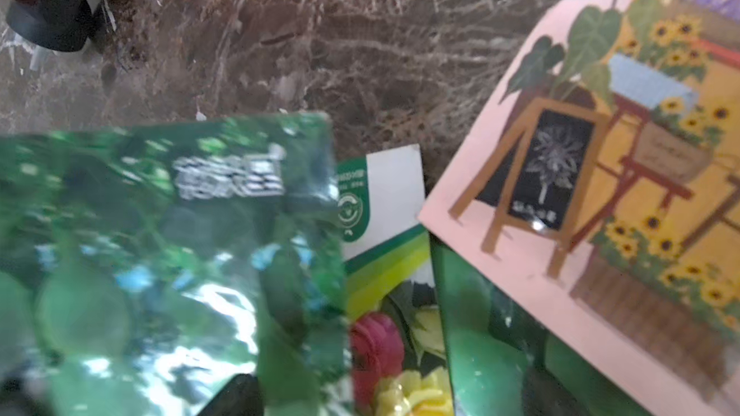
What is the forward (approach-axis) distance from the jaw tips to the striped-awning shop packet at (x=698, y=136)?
1.0 cm

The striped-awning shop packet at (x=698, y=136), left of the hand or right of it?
right

